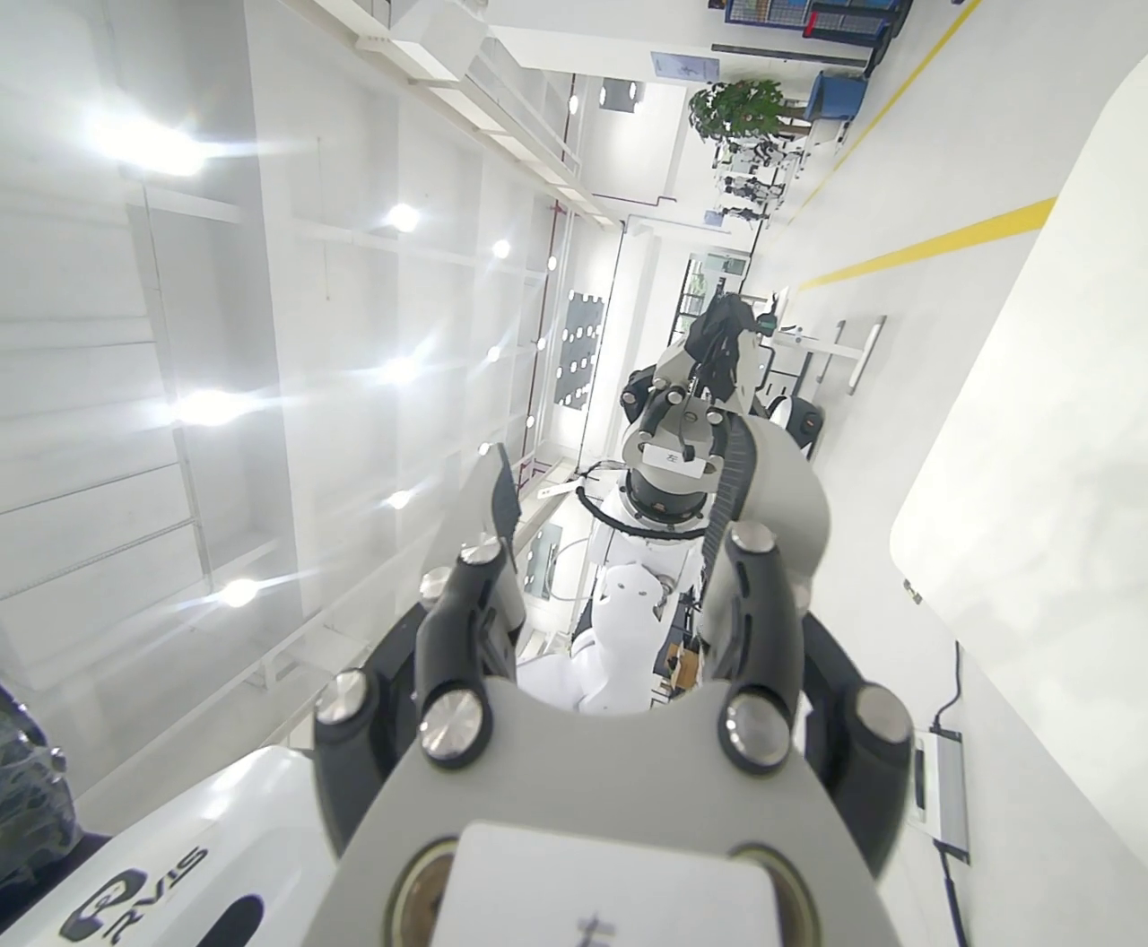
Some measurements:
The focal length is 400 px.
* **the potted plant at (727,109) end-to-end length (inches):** 41.6
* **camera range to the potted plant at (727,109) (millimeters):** 4591
